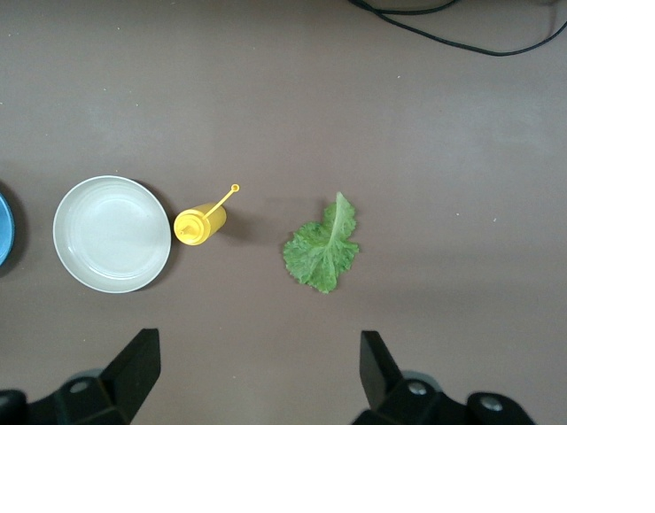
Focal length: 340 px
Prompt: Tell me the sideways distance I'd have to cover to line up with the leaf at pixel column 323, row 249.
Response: It's 7.8 centimeters right.

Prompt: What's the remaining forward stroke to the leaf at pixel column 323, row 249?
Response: About 40.1 centimeters along the axis.

